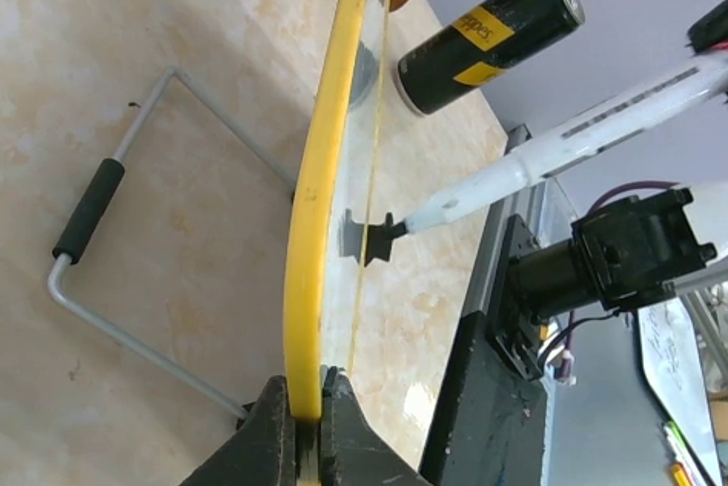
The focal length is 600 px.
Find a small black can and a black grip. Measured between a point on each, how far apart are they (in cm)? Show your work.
Small black can: pixel (536, 11), depth: about 44.4 cm
Black grip: pixel (106, 180), depth: about 25.7 cm
Gap in the image plane: about 30.8 cm
Depth gap = 44.4 - 25.7 = 18.7 cm
Total distance = sqrt(gap in the image plane^2 + depth gap^2) = sqrt(30.8^2 + 18.7^2) = 36.0 cm
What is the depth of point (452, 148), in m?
0.58
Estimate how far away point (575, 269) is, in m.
0.51
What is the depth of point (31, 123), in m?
0.24
